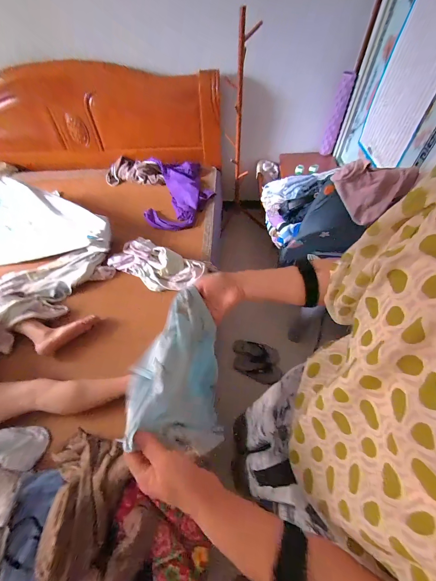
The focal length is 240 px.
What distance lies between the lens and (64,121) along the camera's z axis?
166.7 cm

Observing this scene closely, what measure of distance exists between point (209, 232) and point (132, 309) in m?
0.624

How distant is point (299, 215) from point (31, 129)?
2.047m

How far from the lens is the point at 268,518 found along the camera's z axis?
0.841 feet

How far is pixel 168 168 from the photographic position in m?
1.643

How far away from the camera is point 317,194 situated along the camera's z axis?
3.397 ft

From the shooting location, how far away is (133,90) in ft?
4.924

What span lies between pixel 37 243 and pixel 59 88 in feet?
3.363

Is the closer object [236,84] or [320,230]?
[320,230]

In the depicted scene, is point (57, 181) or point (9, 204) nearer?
point (9, 204)

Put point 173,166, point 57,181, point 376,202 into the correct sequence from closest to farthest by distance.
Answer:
point 376,202 < point 173,166 < point 57,181

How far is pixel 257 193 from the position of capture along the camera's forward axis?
6.206 ft

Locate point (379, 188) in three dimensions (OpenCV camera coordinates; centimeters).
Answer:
(61.0, -38.4, 90.5)

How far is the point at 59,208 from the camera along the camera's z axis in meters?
1.326

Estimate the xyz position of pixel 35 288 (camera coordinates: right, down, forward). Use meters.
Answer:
(-0.867, -0.006, 1.106)

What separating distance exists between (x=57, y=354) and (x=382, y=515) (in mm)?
1086

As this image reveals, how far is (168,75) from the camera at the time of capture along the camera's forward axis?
1422mm

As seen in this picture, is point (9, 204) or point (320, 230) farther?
point (9, 204)

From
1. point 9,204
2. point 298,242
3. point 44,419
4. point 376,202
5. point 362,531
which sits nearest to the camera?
point 362,531

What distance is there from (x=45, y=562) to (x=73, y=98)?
221.3cm

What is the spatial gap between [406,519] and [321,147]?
224.7 cm

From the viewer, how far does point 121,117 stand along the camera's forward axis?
1.658m

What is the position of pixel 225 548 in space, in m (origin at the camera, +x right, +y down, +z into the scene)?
(0.007, 0.260, 0.229)
